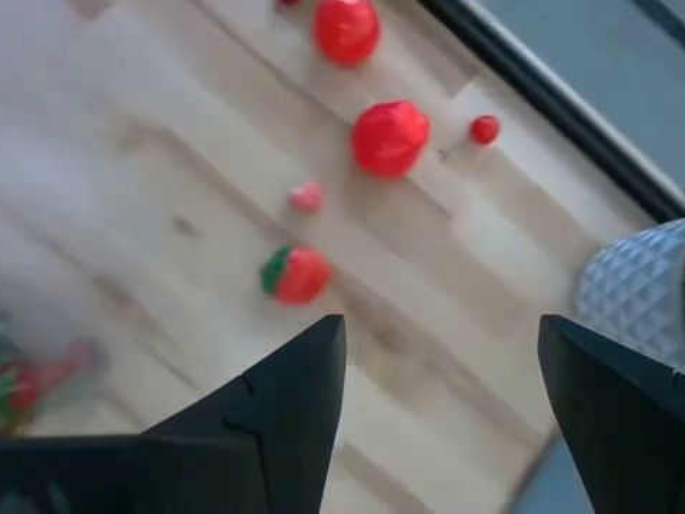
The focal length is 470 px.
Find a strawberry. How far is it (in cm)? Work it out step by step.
Location: (296, 274)
Edge pixels: (278, 300), (312, 249)
Size in pixels = sqrt((312 - 278)**2 + (300 - 249)**2) = 61 px
Real size ~ 4.3 cm
Depth = focal length * real size / size in pixels = 470 * 4.3 / 61 = 33.1 cm
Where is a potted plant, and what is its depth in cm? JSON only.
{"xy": [641, 309], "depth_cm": 30.7}
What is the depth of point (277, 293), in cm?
32.4
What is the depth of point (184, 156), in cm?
35.9
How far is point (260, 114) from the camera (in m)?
0.374
